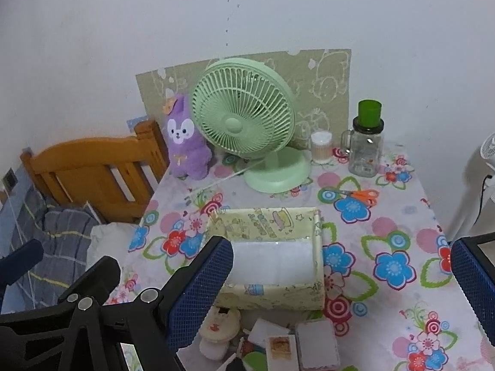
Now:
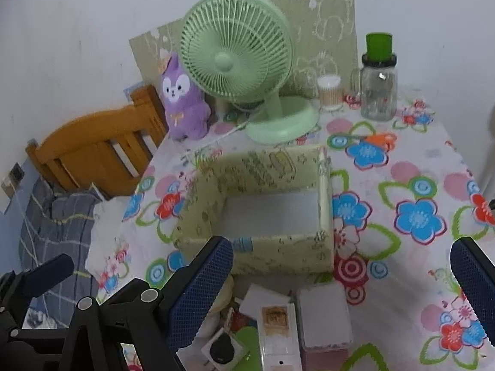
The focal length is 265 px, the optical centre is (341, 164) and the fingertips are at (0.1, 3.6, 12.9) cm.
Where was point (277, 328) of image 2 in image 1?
[281, 353]
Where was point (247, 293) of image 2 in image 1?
[254, 325]
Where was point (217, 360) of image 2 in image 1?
out of view
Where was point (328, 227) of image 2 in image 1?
[321, 277]
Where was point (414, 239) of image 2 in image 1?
[389, 285]
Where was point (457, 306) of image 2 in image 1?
[421, 339]
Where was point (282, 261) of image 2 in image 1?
[285, 301]
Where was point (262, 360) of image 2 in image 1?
out of view
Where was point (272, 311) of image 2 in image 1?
[278, 340]
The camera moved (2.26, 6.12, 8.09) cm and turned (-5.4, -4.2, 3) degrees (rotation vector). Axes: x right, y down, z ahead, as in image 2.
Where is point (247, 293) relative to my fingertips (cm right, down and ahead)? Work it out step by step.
Same point in image 1: (254, 325)
Lens distortion: too large to triangulate
Depth by eye ≈ 29.5 cm
Right of the camera ≈ -12.0 cm
Down from the camera ≈ 16.6 cm
From the fingertips = (right, down, depth) − fingertips = (-12.0, 16.6, 29.5) − (0.1, 3.6, 12.9) = (-12.1, 13.0, 16.6) cm
Between the fingers? no
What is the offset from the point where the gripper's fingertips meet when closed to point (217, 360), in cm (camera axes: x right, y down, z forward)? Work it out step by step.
Same point in image 1: out of view, so can't triangulate
Depth by eye ≈ 21.5 cm
Right of the camera ≈ -14.2 cm
Down from the camera ≈ 22.5 cm
From the fingertips = (right, down, depth) − fingertips = (-14.2, 22.5, 21.5) − (0.1, 3.6, 12.9) = (-14.3, 18.9, 8.6) cm
Between the fingers? no
